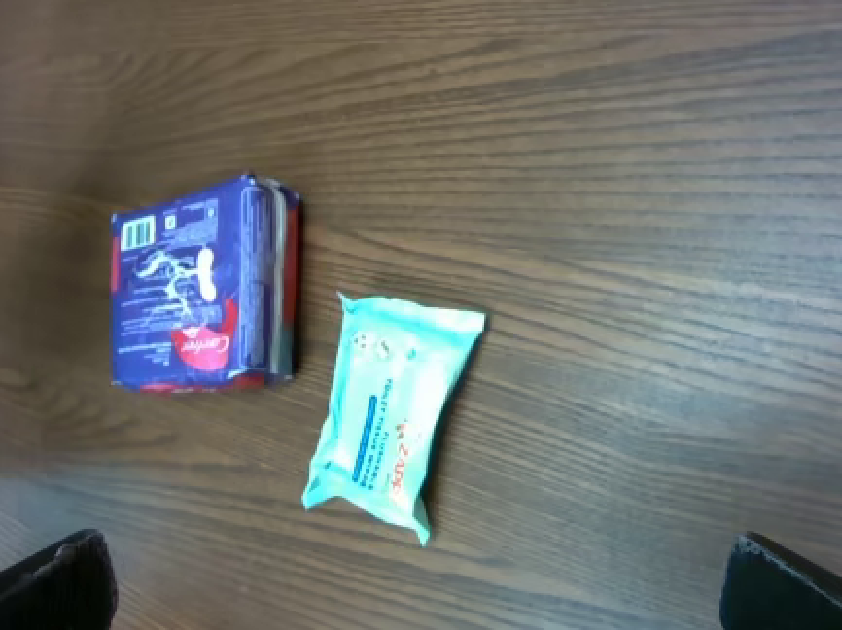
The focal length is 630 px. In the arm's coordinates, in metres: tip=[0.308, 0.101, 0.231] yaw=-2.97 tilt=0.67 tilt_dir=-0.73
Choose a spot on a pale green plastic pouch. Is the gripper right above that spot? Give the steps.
Pale green plastic pouch: pixel (405, 345)
Spot straight below the gripper: (633, 444)
Error right in the image ≈ -0.114 m
Error up in the image ≈ 0.050 m
Image right, in the arm's axes = (cos(yaw), sin(yaw)) = (cos(-2.97), sin(-2.97)) = (-0.985, -0.171)
Image up, in the arm's axes = (-sin(yaw), cos(yaw)) = (0.171, -0.985)
Move = error right · image right + error up · image up = -0.114 · (-0.985, -0.171) + 0.050 · (0.171, -0.985) = (0.121, -0.030) m
Goal = tip + move = (0.308, 0.101) + (0.121, -0.030) = (0.429, 0.071) m
Length of the move = √(0.121² + (-0.030)²) = 0.125 m
Lined up (within 0.02 m)? 0.125 ≥ 0.02, so no
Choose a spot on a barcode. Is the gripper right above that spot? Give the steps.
Barcode: pixel (137, 230)
Spot straight below the gripper: (633, 444)
Error right in the image ≈ -0.298 m
Error up in the image ≈ 0.129 m
Image right, in the arm's axes = (cos(yaw), sin(yaw)) = (cos(-2.97), sin(-2.97)) = (-0.985, -0.171)
Image up, in the arm's axes = (-sin(yaw), cos(yaw)) = (0.171, -0.985)
Move = error right · image right + error up · image up = -0.298 · (-0.985, -0.171) + 0.129 · (0.171, -0.985) = (0.316, -0.076) m
Goal = tip + move = (0.308, 0.101) + (0.316, -0.076) = (0.624, 0.025) m
Length of the move = √(0.316² + (-0.076)²) = 0.325 m
Lined up (within 0.02 m)? 0.325 ≥ 0.02, so no
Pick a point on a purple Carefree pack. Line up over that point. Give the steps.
Purple Carefree pack: pixel (207, 247)
Spot straight below the gripper: (633, 444)
Error right in the image ≈ -0.234 m
Error up in the image ≈ 0.111 m
Image right, in the arm's axes = (cos(yaw), sin(yaw)) = (cos(-2.97), sin(-2.97)) = (-0.985, -0.171)
Image up, in the arm's axes = (-sin(yaw), cos(yaw)) = (0.171, -0.985)
Move = error right · image right + error up · image up = -0.234 · (-0.985, -0.171) + 0.111 · (0.171, -0.985) = (0.249, -0.069) m
Goal = tip + move = (0.308, 0.101) + (0.249, -0.069) = (0.557, 0.032) m
Length of the move = √(0.249² + (-0.069)²) = 0.258 m
Lined up before moving (within 0.02 m)? 0.258 ≥ 0.02, so no
